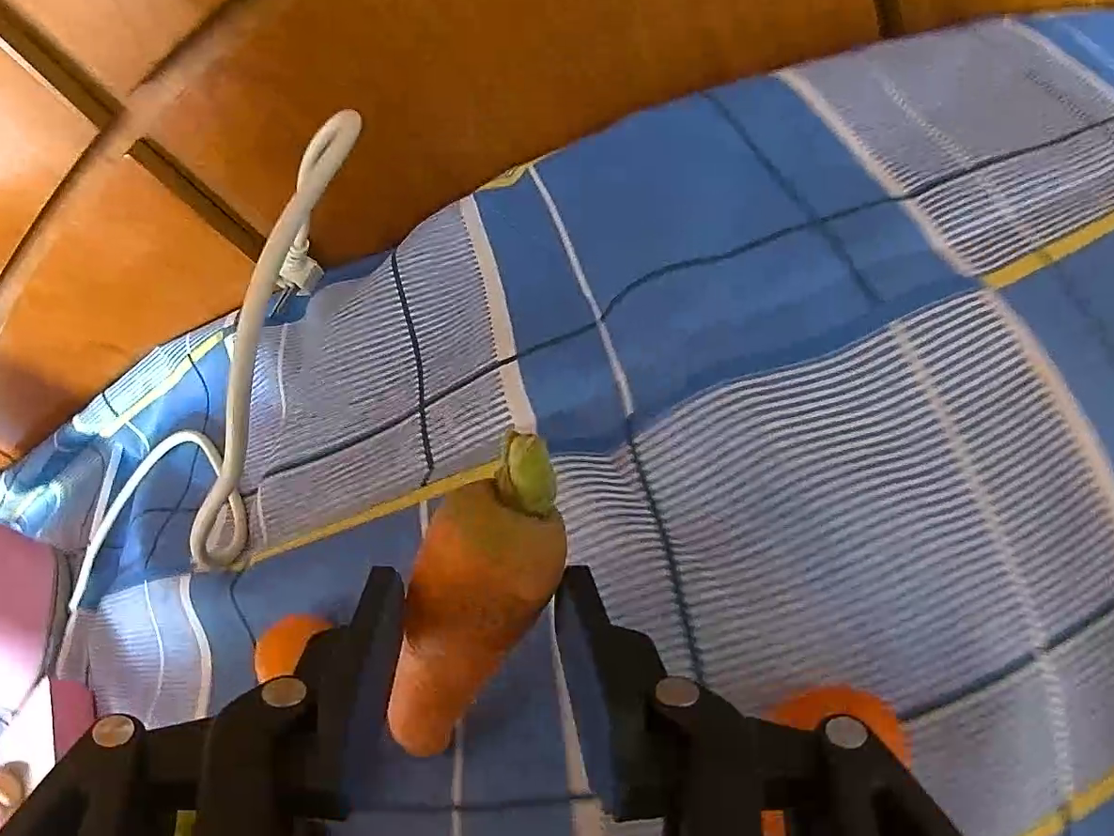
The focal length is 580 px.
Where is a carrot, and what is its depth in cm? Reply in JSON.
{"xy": [492, 553], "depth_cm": 11.1}
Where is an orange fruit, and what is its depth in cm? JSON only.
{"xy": [279, 651], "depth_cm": 17.5}
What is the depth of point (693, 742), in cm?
6.6
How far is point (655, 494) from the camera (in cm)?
16.2
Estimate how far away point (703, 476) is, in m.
0.155
